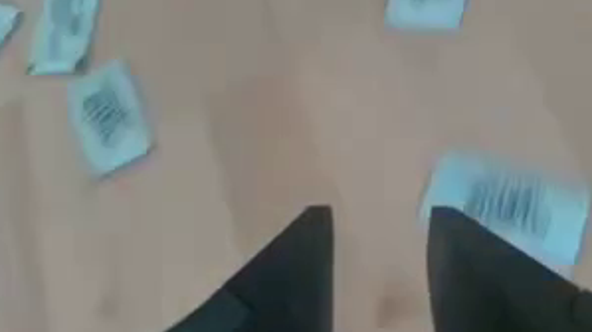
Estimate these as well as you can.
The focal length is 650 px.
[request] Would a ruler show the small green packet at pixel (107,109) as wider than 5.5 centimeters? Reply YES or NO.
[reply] NO
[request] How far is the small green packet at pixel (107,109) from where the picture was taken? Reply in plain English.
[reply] The small green packet at pixel (107,109) sits about 31.4 centimeters away.
